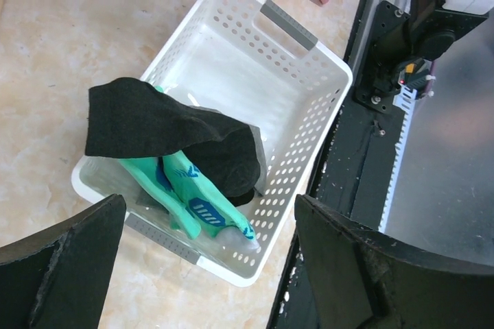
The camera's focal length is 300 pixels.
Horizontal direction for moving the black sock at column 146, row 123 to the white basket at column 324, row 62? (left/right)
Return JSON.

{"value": "right"}

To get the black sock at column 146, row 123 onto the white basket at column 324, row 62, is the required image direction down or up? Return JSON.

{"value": "up"}

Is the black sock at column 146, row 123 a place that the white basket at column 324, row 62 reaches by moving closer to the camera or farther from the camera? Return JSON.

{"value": "closer"}

